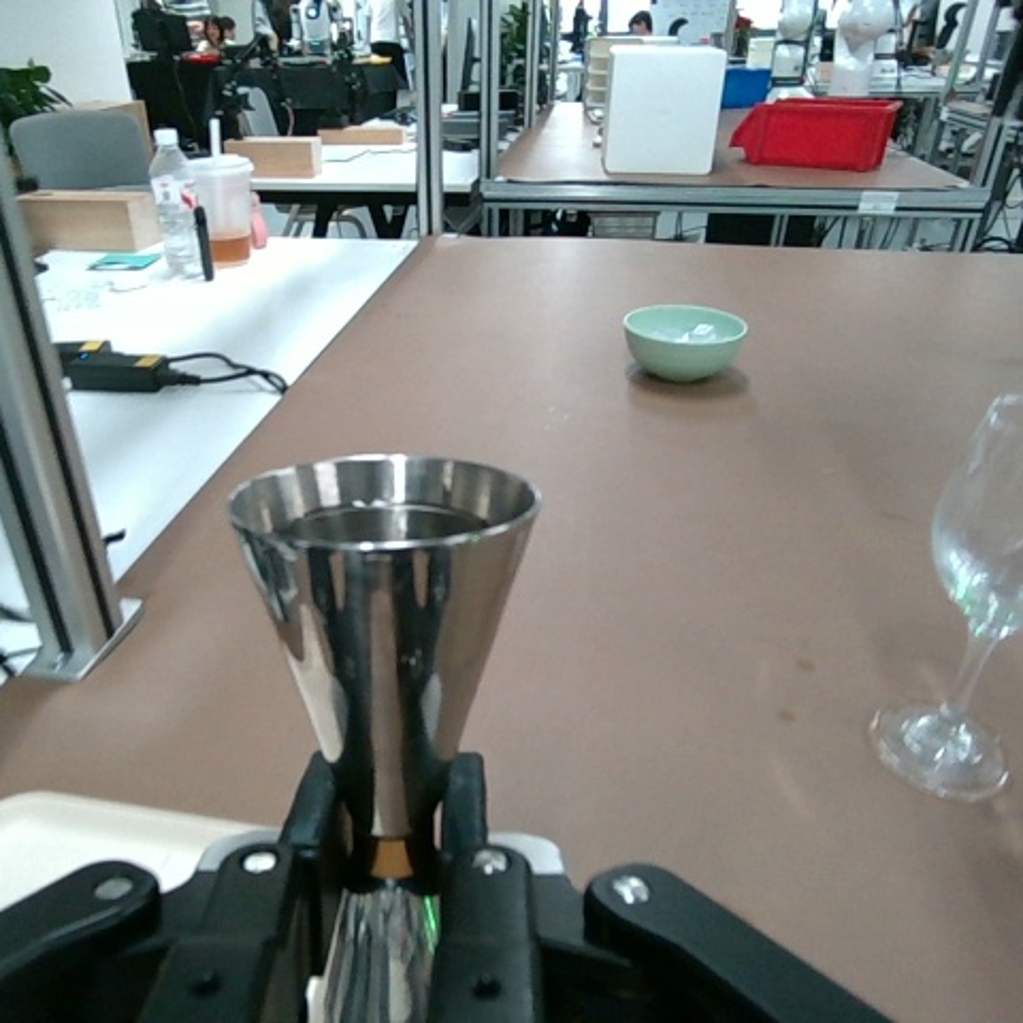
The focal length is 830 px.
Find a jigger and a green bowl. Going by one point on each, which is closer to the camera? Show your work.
Jigger: pixel (384, 555), depth ≈ 10.3 cm
Green bowl: pixel (697, 352), depth ≈ 87.1 cm
Compare the depths: 10.3 < 87.1
Answer: jigger
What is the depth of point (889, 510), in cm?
67.2
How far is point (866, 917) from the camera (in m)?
0.37
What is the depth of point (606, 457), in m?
0.76
